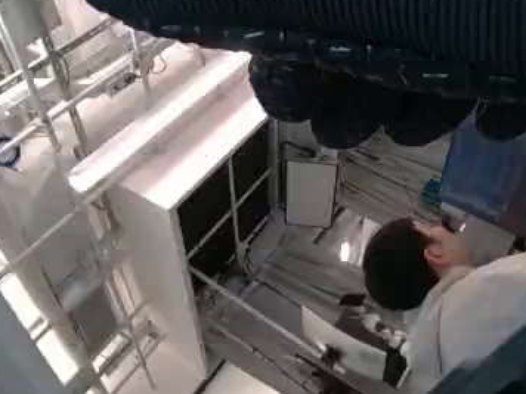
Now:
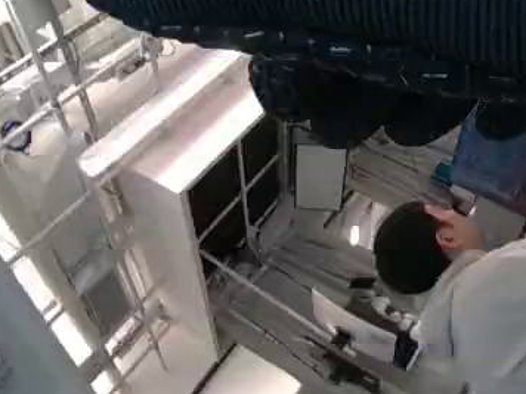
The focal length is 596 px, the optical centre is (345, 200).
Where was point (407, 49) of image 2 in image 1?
on the gripper
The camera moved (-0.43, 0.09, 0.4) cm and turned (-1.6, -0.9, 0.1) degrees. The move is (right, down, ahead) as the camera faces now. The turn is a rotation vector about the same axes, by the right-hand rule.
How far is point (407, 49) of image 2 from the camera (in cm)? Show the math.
Match in image 1: it moves with the camera, so can't triangulate
Estimated depth ~ 7.1 cm
